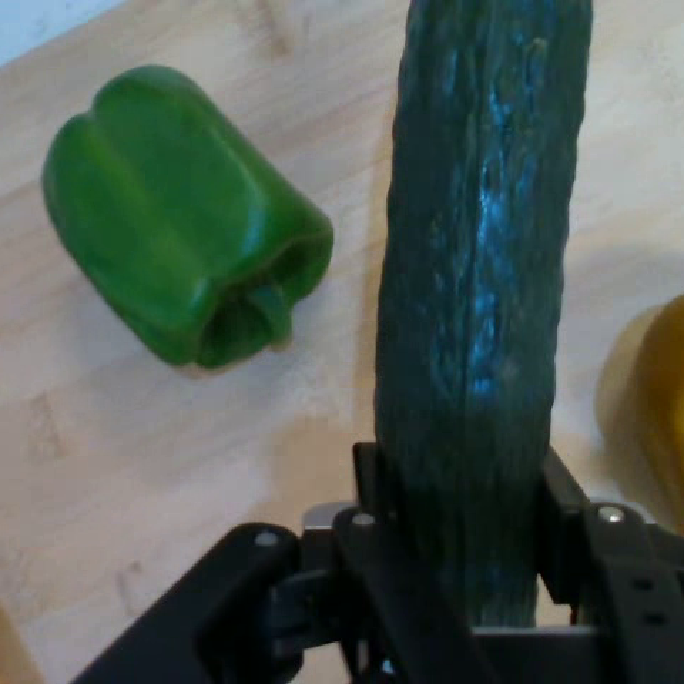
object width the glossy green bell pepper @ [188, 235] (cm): 6
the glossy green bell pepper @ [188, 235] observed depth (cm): 24
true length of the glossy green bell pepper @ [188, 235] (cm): 9
